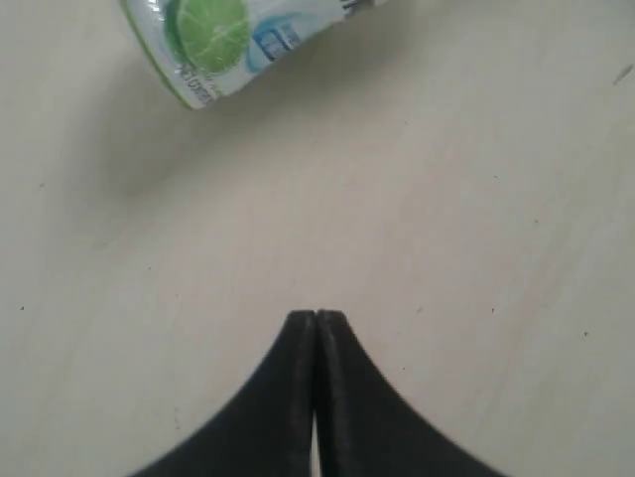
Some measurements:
I want to know the distance between the gripper fingertips and the bottle located at (205, 47).

The gap is 14.9 cm.

